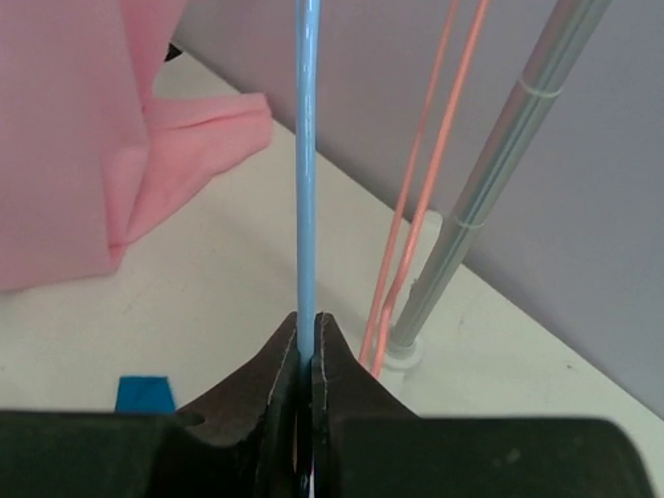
depth check: the spot at pixel 591,98 beyond the spot at pixel 488,352?
(1) Yes
(2) No
Answer: 2
How far does the spot at pixel 339,101 lie from the point of view of this shot?
(1) 32 centimeters
(2) 63 centimeters
Answer: 2
Depth to the spot at pixel 221,133, please.
(1) 16 centimeters
(2) 33 centimeters
(3) 67 centimeters
Answer: 3
what is distance of the spot at pixel 651,334 to the camera
(1) 91 centimeters
(2) 53 centimeters
(3) 30 centimeters
(4) 156 centimeters
Answer: 2
Tell me if the spot at pixel 138,156 is farther away than the spot at pixel 544,478.
(1) No
(2) Yes
Answer: 2
Not the pixel distance, the real one: how far is the spot at pixel 544,478 from the spot at pixel 221,133?
(1) 68 centimeters
(2) 32 centimeters
(3) 145 centimeters
Answer: 1
